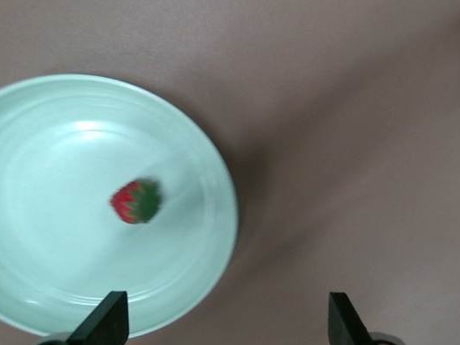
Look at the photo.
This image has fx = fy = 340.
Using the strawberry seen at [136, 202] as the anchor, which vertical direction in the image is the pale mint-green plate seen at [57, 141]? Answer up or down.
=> up
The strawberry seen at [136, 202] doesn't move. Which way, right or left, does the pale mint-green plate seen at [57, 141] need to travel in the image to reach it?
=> right
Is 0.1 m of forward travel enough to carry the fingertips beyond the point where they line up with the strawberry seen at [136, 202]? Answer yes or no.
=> Yes
